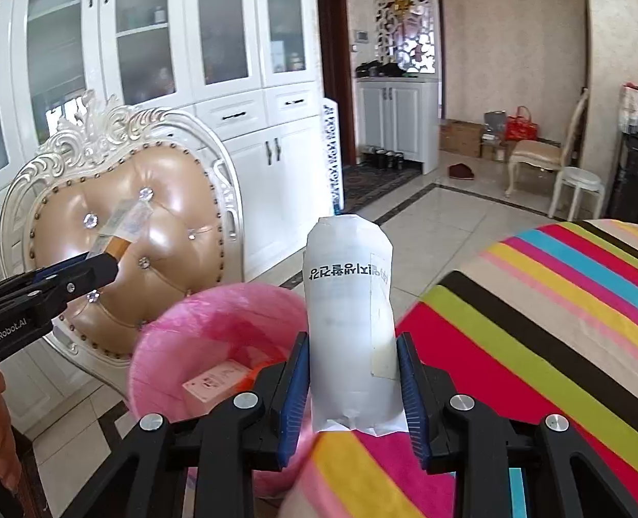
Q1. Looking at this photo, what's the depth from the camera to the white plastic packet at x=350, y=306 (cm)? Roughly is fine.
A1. about 11 cm

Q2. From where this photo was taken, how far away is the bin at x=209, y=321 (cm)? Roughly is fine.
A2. about 39 cm

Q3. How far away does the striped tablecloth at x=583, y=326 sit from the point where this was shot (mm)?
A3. about 298 mm

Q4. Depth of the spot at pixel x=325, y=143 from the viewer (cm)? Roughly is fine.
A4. about 188 cm

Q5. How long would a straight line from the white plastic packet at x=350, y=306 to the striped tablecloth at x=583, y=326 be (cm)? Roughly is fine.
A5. about 38 cm

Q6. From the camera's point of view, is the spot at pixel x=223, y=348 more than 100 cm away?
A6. nope

